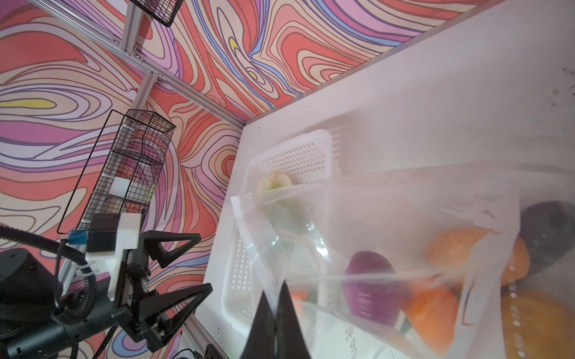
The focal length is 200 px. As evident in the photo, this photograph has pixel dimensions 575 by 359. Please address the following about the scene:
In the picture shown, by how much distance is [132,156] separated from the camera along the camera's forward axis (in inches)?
24.61

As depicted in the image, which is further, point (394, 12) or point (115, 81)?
point (115, 81)

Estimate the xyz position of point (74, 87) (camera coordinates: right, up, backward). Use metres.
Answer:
(-0.588, 0.251, -0.587)

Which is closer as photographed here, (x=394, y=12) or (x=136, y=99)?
(x=394, y=12)

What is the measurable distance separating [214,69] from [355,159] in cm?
54.9

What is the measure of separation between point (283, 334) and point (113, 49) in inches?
34.91

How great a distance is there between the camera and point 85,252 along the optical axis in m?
0.217

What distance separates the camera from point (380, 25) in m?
0.438

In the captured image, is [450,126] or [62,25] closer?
[450,126]

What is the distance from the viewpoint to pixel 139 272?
0.863 ft

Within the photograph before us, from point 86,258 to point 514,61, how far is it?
0.603 meters

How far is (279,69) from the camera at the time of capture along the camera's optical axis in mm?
613

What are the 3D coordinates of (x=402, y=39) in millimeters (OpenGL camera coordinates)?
(283, 292, -448)

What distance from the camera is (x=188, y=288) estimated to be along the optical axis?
258 mm

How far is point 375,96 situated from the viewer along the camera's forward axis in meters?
0.444

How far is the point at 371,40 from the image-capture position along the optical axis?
0.470 m

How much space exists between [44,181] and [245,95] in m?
0.628

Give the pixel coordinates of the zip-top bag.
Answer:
(373, 217)
